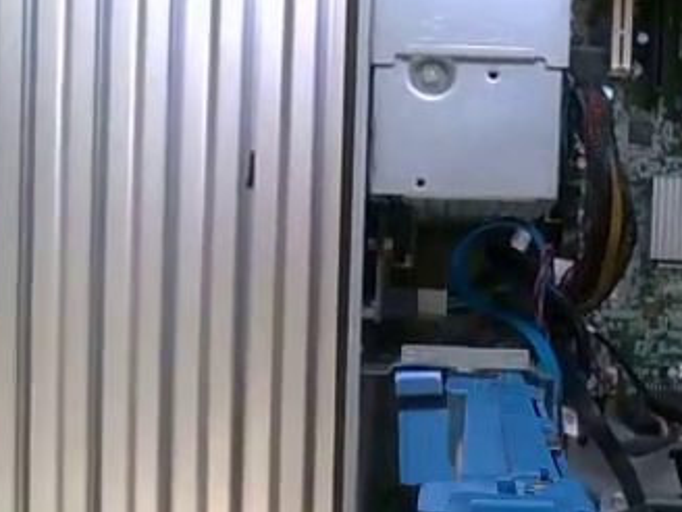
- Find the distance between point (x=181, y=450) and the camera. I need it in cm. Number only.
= 45.6
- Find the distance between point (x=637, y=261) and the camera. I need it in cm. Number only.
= 40.3
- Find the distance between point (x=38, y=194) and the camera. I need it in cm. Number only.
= 46.8
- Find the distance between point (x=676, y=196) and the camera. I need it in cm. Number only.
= 39.3
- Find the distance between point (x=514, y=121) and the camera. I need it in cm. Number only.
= 27.1
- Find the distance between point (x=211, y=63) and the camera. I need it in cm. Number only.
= 46.3
